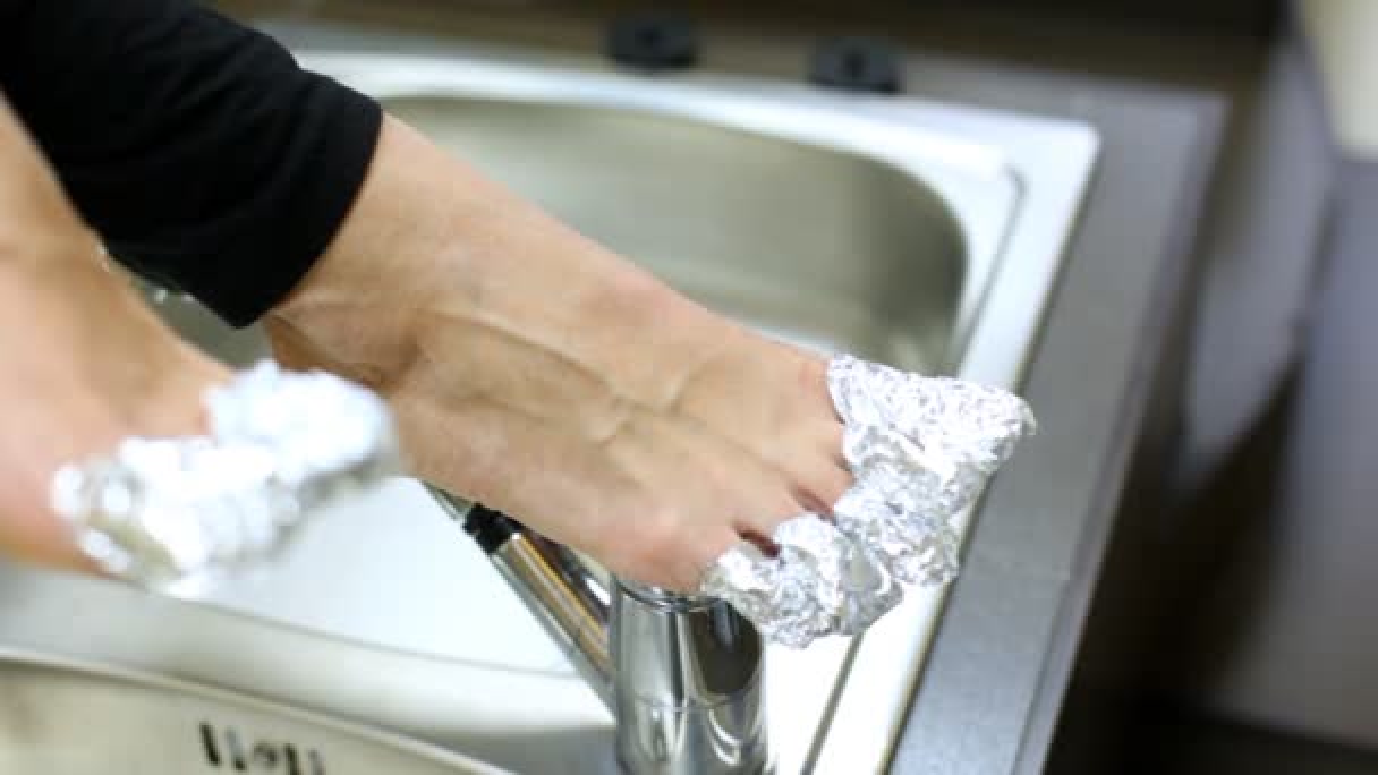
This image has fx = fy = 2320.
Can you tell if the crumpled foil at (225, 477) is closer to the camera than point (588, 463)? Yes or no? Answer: Yes
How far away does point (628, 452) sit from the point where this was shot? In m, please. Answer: Roughly 0.856 m
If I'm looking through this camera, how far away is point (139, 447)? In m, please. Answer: Roughly 0.661 m
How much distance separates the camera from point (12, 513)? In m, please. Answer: Roughly 0.667 m
